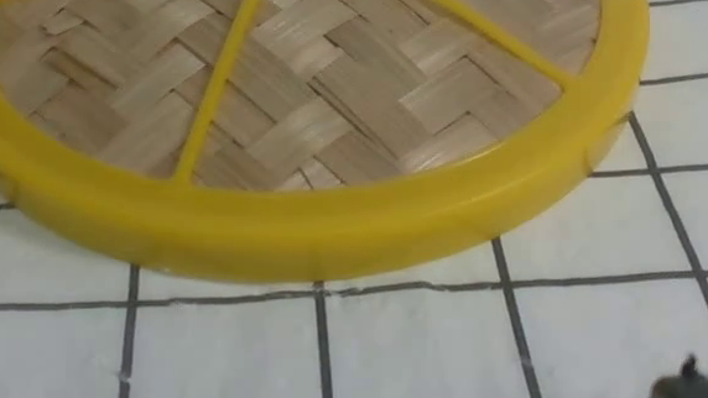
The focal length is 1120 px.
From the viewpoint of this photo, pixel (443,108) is 30.3cm away.
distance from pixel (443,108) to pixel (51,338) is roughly 11.9cm
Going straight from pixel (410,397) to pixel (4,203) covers 12.9cm.
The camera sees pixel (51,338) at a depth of 27.4cm.
